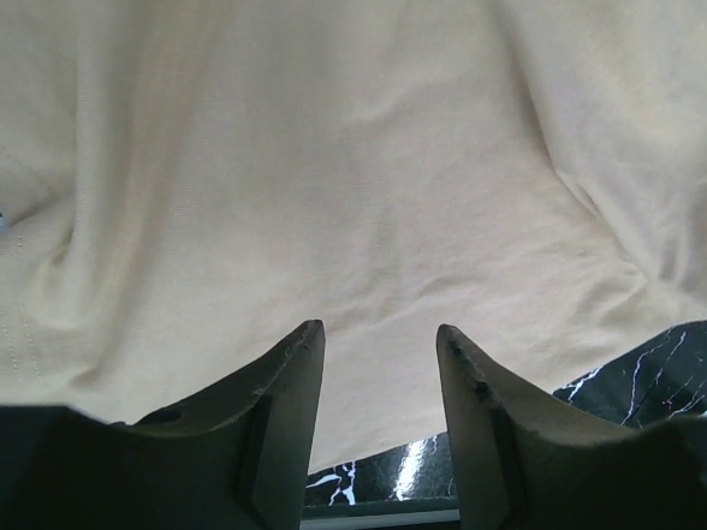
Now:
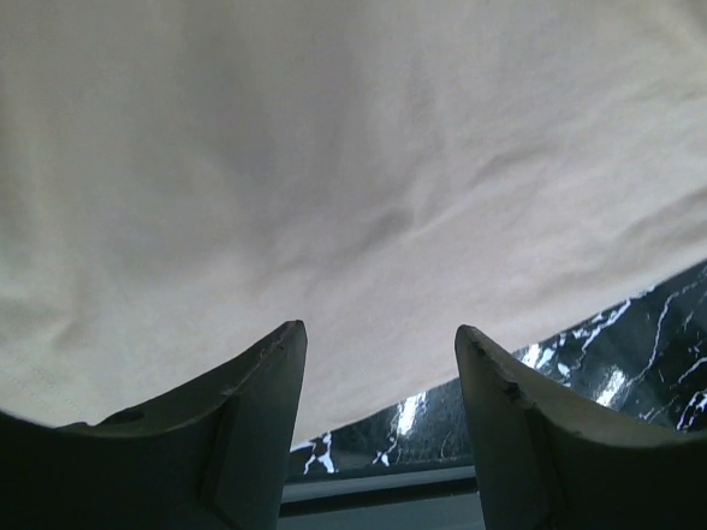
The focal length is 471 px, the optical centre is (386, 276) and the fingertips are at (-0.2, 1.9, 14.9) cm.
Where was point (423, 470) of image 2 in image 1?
[431, 508]
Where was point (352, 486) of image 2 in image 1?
[370, 522]
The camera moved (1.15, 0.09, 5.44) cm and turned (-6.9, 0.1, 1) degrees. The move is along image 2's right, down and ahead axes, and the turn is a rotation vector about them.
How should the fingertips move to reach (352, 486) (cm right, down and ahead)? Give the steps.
Same point in image 1: (370, 522)
Lens distortion: small
Without the rotation = (370, 522) rotated by (6.9, -0.1, -1) degrees = (374, 454)
Disparity in y = 454 - 486 = -32 px
Pixels from centre = 454 - 276 = 178 px
Depth = (focal length · move down - pixels from centre · move ahead) / disparity = (471 · 0.09 - 178 · 5.44) / (-32) = (42.39 - 968.32) / (-32) = -925.93 / (-32) = 28.9 cm
Right of the camera = (x - centre x) · depth / focal length = (352 - 386) · 28.9 / 471 = -2.1 cm
Down from the camera = (y - centre y) · depth / focal length = (486 - 276) · 28.9 / 471 = 12.9 cm
Offset = (right, down, depth) - fingertips = (-2.1, 12.9, 28.9) - (-0.2, 1.9, 14.9) = (-1.9, 11.0, 14.0) cm
Between the fingers? no
